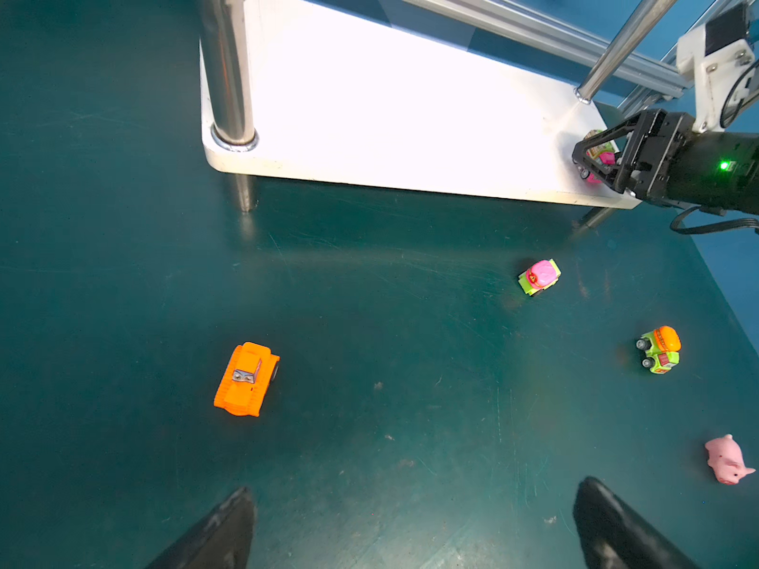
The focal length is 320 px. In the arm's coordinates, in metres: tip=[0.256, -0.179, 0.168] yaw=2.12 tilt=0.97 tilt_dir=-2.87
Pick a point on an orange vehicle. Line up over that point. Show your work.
Orange vehicle: at (250, 372)
Going straight down, the gripper lands at: (326, 489)
Offset right in the image ≈ -0.060 m
Offset up in the image ≈ 0.063 m
Image right, in the arm's axes = (cos(yaw), sin(yaw)) = (cos(2.12), sin(2.12)) = (-0.522, 0.853)
Image up, in the arm's axes = (-sin(yaw), cos(yaw)) = (-0.853, -0.522)
Move = offset right * image right + offset up * image up = -0.060 * (-0.522, 0.853) + 0.063 * (-0.853, -0.522) = (-0.022, -0.084) m
Goal = tip + move = (0.256, -0.179) + (-0.022, -0.084) = (0.234, -0.263) m
Distance to move = sqrt((-0.022)^2 + (-0.084)^2) = 0.087 m
Lined up before the move (within 0.02 m)? 0.087 >= 0.02, so no
